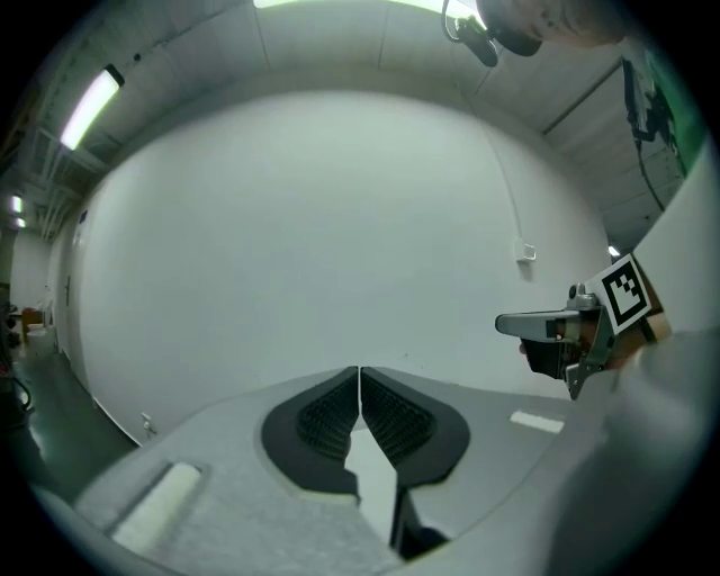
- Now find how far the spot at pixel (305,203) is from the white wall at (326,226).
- 11.3 centimeters
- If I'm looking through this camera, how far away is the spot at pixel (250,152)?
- 50.2 centimeters
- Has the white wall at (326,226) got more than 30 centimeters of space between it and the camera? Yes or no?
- yes
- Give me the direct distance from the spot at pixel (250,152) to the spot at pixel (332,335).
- 77.1 centimeters
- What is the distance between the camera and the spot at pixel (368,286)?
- 49.0 centimeters
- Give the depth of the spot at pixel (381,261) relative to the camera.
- 50.0 centimeters
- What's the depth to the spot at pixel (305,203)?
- 49.9 centimeters
